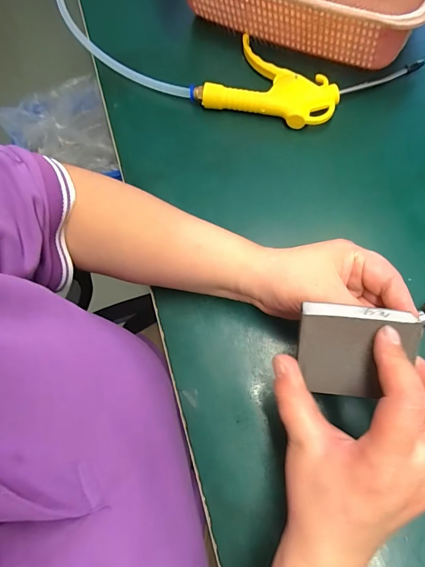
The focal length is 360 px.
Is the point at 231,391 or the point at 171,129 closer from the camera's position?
the point at 231,391

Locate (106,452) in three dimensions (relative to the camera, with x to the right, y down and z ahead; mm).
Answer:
(-61, 105, 228)

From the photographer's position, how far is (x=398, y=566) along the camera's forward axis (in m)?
0.231

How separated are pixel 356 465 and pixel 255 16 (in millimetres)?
424

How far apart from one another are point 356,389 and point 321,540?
82 millimetres

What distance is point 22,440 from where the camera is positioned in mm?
199

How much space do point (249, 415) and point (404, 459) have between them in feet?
0.481

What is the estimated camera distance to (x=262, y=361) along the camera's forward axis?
301 millimetres

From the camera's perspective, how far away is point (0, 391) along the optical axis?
0.656ft

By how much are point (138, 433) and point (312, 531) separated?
128 millimetres

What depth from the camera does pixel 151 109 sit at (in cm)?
42.4

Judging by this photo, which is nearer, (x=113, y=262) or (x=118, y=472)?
(x=118, y=472)

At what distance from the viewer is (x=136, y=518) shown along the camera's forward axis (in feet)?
0.716

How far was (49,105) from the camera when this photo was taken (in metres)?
1.198

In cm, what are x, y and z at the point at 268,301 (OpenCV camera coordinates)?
(4.4, 1.5, 26.1)

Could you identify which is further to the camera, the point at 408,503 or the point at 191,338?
the point at 191,338

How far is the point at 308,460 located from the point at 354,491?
0.097 feet

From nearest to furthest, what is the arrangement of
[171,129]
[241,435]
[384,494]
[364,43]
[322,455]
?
[384,494], [322,455], [241,435], [364,43], [171,129]

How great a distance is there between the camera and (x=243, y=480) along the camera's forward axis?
0.885 feet

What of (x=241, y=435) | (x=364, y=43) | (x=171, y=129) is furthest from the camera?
(x=171, y=129)

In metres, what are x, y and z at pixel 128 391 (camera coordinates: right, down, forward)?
(-0.055, 0.077, 0.261)

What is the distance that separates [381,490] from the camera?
15.6 cm

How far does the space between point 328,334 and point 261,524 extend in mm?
165
